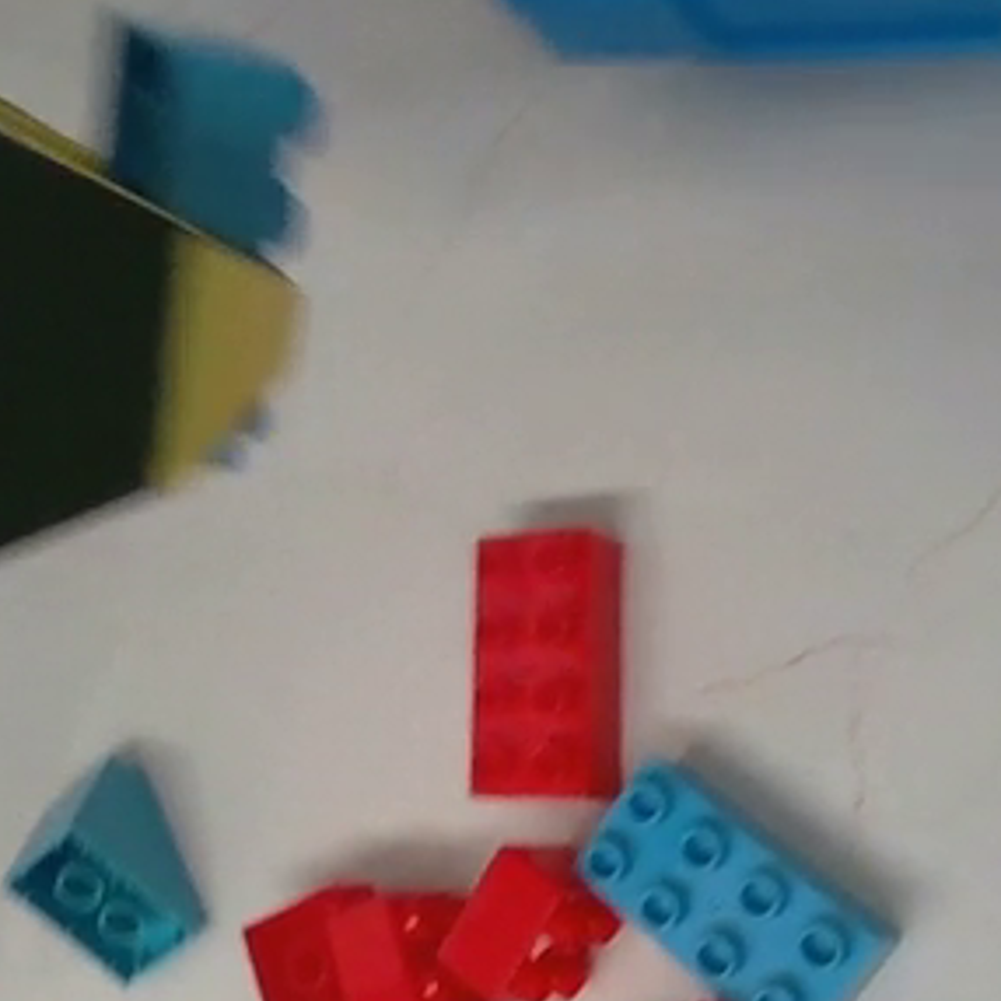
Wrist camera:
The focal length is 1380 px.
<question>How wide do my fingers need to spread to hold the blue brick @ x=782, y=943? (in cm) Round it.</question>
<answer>About 3 cm</answer>
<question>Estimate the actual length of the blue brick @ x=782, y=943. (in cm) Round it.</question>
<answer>About 6 cm</answer>
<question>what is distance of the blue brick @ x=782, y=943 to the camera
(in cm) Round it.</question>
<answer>About 28 cm</answer>
